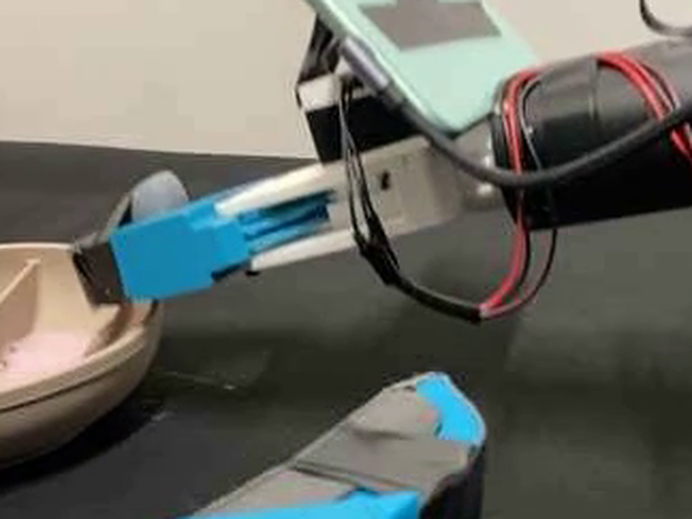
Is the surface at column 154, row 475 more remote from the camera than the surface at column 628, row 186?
yep
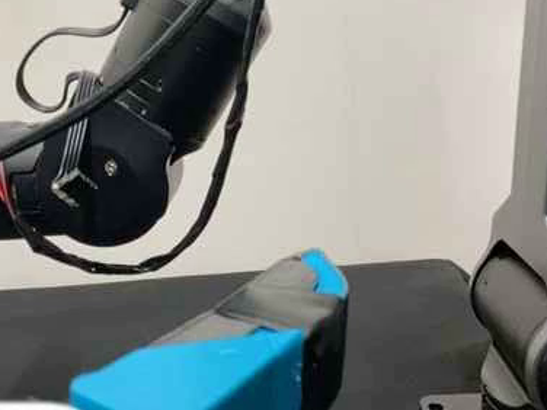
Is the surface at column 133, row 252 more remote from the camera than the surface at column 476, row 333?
yep
